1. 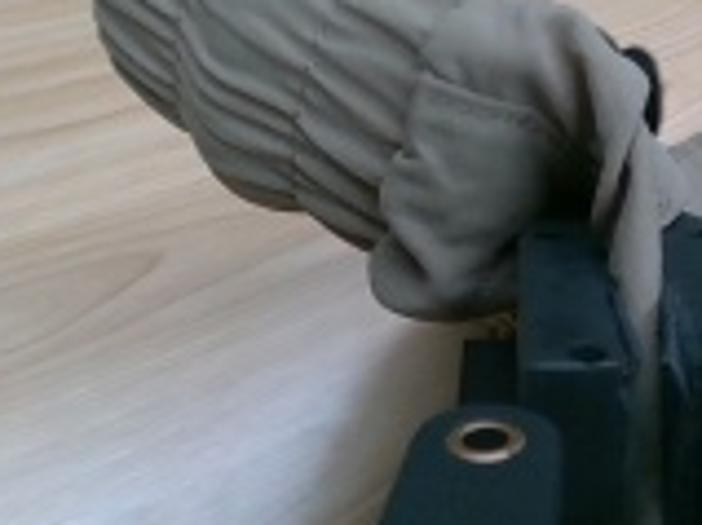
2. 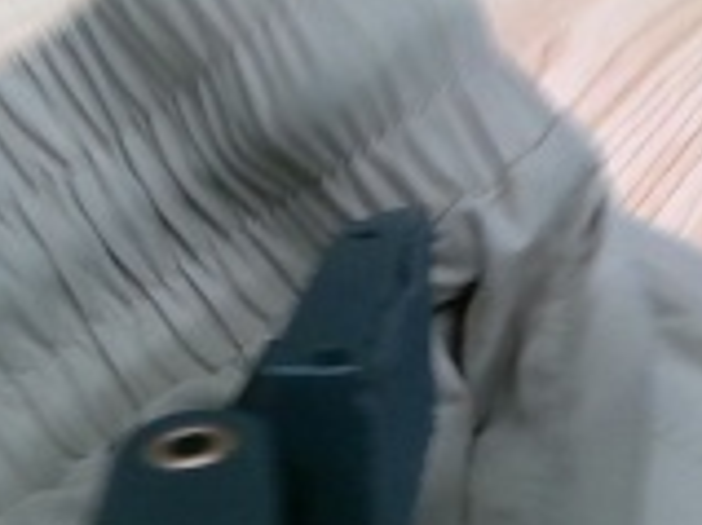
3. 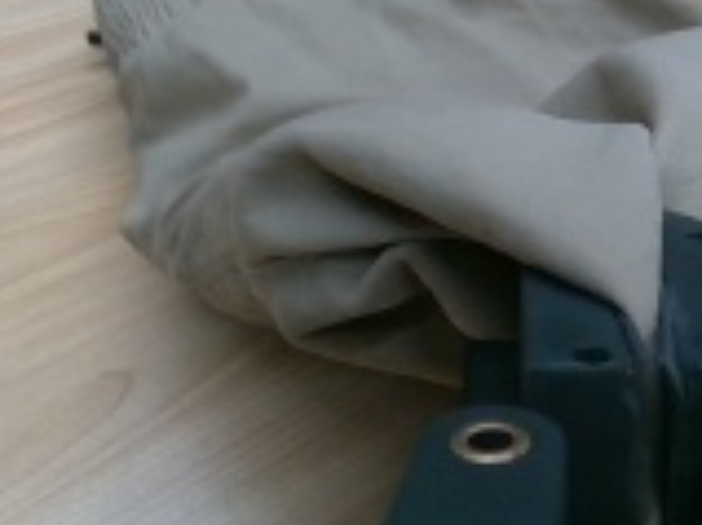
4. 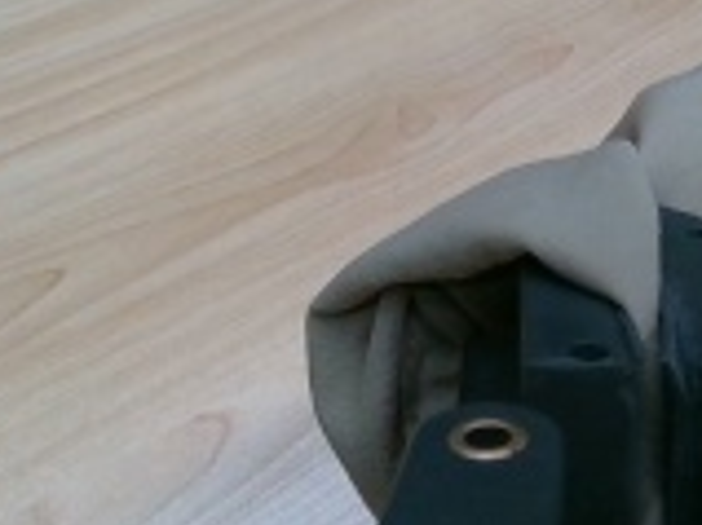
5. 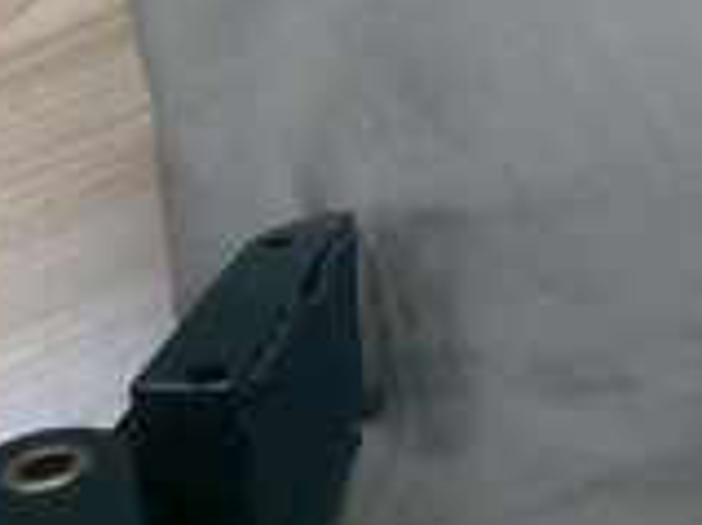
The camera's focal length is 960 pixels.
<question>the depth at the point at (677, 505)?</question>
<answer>0.097 m</answer>
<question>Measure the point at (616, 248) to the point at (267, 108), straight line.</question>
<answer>0.058 m</answer>
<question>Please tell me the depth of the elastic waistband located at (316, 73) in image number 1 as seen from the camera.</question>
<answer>0.123 m</answer>
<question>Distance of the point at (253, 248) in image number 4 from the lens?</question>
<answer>0.265 m</answer>
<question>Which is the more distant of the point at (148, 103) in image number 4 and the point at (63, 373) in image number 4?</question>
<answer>The point at (148, 103) in image number 4</answer>
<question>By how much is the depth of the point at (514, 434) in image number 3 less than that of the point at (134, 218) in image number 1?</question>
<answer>0.183 m</answer>
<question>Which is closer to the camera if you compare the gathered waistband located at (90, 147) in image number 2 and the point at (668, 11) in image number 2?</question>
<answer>The gathered waistband located at (90, 147) in image number 2</answer>
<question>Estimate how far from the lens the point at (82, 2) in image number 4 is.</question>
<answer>0.334 m</answer>
